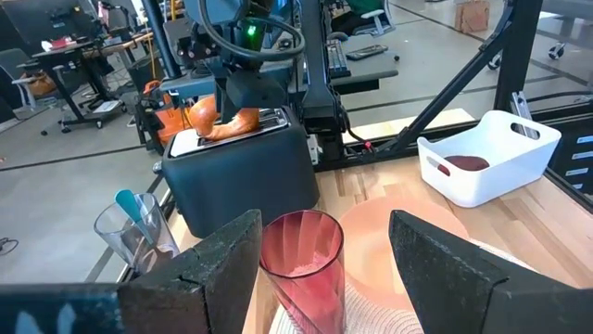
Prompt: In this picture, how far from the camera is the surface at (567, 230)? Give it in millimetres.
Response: 424 millimetres

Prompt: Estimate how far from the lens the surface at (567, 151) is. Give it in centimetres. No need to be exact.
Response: 63 centimetres

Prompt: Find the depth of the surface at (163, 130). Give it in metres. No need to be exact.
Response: 2.63 metres

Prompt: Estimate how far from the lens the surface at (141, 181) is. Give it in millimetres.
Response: 2491 millimetres

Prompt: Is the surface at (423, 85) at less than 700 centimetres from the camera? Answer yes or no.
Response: Yes

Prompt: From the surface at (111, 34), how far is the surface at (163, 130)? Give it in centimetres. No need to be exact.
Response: 209 centimetres

